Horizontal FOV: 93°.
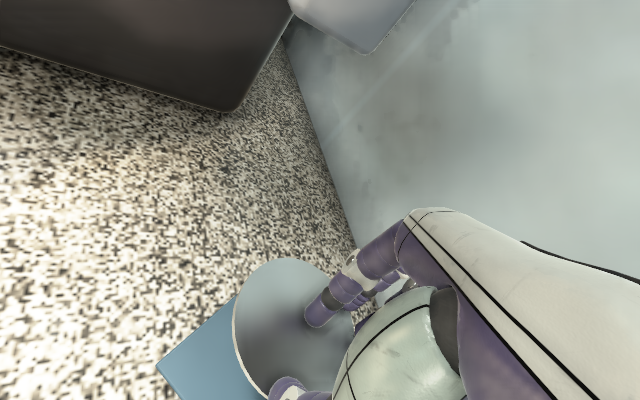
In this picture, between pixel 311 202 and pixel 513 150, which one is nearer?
pixel 513 150

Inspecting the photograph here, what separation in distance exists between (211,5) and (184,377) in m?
0.261

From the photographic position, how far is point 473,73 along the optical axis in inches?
10.40

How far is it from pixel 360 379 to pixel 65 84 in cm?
30.7

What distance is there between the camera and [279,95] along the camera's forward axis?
0.436m

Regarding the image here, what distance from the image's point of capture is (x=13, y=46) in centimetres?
22.5

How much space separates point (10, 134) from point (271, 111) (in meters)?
0.254

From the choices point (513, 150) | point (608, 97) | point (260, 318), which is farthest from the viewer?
point (513, 150)

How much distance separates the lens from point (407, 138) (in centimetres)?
30.9

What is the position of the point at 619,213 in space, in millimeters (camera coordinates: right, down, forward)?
(180, 8, 185)

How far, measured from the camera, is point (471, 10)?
0.272 metres

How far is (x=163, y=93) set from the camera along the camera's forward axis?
0.951 feet

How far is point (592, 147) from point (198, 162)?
0.986 ft

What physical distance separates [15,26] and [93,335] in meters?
0.219

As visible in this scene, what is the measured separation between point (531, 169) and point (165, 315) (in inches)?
10.73

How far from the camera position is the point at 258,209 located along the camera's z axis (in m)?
0.295

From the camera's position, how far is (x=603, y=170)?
19.2cm

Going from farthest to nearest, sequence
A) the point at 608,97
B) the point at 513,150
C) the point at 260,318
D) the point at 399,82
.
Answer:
the point at 399,82
the point at 513,150
the point at 608,97
the point at 260,318

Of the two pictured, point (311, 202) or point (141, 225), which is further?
point (311, 202)

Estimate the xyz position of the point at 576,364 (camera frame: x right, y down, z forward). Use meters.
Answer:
(0.039, 0.025, 0.047)

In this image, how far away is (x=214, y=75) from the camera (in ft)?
0.938

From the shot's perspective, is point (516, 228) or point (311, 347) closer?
point (311, 347)

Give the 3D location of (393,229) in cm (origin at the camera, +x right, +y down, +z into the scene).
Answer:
(3.3, 1.3, 13.6)
